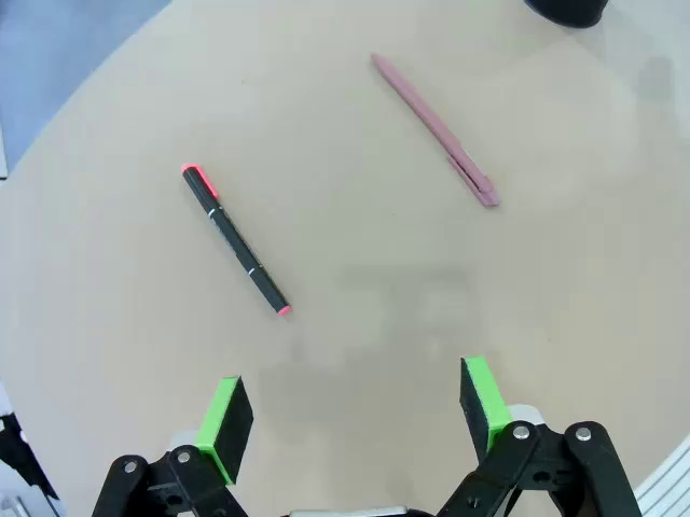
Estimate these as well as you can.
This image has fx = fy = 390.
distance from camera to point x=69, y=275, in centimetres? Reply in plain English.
The depth of point x=69, y=275 is 29.4 cm.
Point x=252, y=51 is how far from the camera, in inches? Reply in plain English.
Point x=252, y=51 is at a depth of 11.2 in.
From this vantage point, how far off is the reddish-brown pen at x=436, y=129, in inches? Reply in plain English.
Relative to the camera, the reddish-brown pen at x=436, y=129 sits at a depth of 9.9 in.
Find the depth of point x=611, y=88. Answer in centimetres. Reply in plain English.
The distance from the camera to point x=611, y=88 is 23.5 cm.
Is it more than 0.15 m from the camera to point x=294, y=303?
Yes.
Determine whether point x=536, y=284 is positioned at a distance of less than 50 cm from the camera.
Yes.
